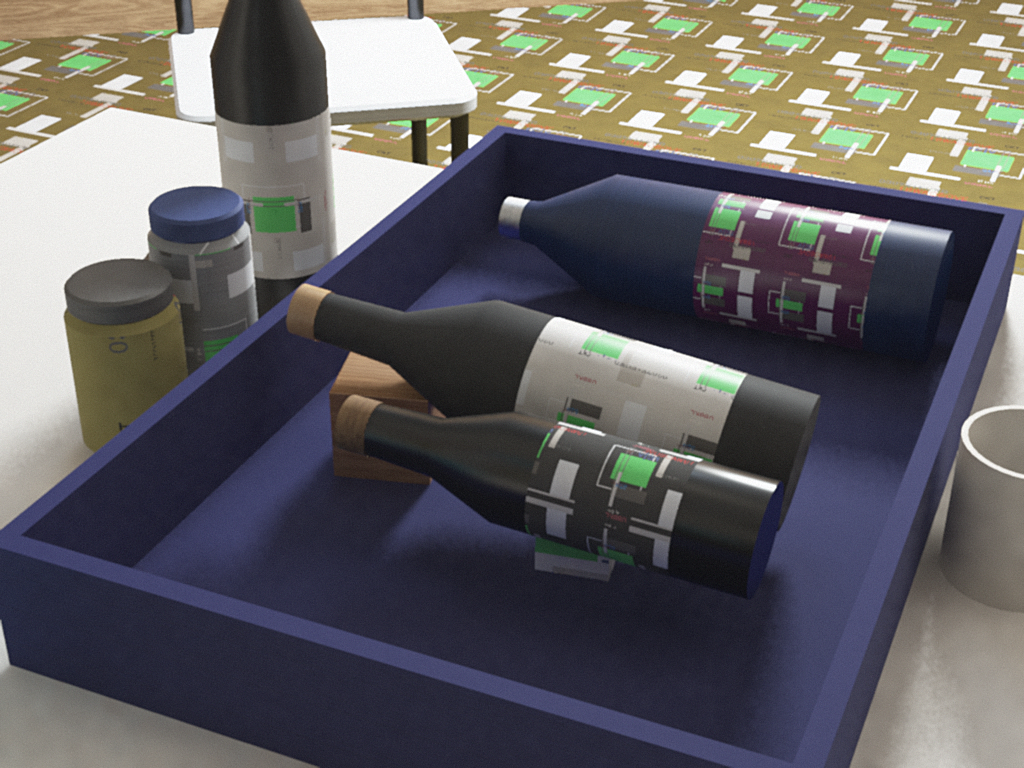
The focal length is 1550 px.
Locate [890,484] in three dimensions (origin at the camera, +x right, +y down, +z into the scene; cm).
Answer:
(22.2, 5.9, 90.7)

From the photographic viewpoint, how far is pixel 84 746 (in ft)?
2.366

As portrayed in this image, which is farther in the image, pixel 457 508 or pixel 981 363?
pixel 981 363

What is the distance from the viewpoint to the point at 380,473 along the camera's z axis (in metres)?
0.905

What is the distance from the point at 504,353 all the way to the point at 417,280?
282 mm

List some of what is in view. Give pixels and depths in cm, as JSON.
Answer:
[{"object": "bottle", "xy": [573, 379], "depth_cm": 82.0}]

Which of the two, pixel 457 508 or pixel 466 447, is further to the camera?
pixel 457 508

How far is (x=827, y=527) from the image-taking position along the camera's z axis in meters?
0.869

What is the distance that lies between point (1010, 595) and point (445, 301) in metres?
0.462

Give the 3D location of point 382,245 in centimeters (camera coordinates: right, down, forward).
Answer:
(-8.7, -9.3, 103.6)

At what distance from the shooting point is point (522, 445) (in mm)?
768

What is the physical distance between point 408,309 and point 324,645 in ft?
1.497

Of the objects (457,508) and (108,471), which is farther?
(457,508)

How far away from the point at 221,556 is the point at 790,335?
0.423m

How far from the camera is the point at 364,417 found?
0.810 meters

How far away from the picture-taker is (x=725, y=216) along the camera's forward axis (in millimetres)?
1032

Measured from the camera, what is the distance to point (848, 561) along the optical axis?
2.763 ft

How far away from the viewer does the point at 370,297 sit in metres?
1.035
